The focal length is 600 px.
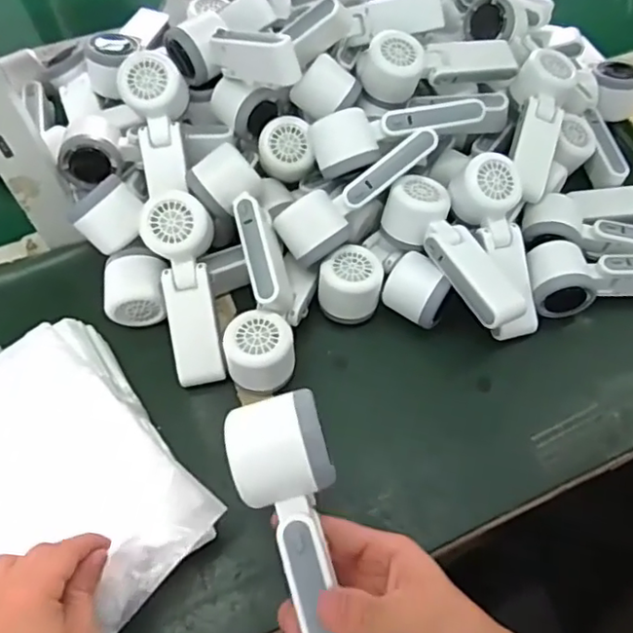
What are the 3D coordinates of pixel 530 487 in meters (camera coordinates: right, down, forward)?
(0.174, 0.139, 0.485)

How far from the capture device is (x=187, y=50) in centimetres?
57.9

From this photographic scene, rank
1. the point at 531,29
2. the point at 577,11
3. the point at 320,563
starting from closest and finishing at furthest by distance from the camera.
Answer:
the point at 320,563, the point at 531,29, the point at 577,11

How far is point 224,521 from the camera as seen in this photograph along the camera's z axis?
0.473 m

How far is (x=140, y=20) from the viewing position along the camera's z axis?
0.714m

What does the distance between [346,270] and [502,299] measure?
138mm

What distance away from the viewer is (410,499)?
0.484 metres

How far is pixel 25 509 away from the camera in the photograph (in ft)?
1.477

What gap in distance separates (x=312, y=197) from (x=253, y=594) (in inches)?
12.82

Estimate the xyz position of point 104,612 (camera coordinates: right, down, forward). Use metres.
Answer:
(-0.137, 0.192, 0.409)

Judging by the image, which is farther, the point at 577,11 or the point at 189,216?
the point at 577,11

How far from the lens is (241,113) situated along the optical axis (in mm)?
584

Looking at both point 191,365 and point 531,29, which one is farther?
point 531,29

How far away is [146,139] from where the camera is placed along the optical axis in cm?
56.7

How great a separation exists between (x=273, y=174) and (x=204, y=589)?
0.368m

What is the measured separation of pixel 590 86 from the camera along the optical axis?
65.9cm

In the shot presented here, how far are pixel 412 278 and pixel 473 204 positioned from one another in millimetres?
89

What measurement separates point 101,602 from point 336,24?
0.515 metres

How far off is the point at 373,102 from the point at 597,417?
37.4 cm

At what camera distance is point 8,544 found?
435 mm

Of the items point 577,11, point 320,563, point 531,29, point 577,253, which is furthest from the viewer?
point 577,11

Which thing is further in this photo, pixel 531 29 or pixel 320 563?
pixel 531 29

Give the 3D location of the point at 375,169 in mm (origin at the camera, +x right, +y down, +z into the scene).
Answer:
(53, -132, 528)
